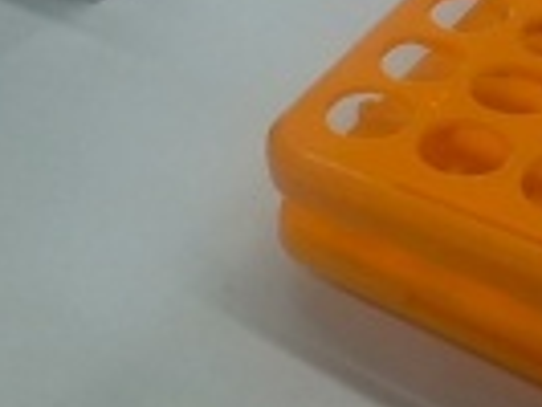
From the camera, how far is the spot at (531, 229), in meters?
Around 0.175 meters.
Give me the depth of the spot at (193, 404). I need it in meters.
Roughly 0.205 meters.
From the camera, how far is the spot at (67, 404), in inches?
Somewhere near 8.1 inches.
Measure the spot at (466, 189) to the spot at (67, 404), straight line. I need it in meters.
About 0.102 meters, straight-line.
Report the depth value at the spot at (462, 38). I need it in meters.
Close to 0.219 meters.
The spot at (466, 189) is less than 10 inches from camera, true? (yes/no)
Yes.
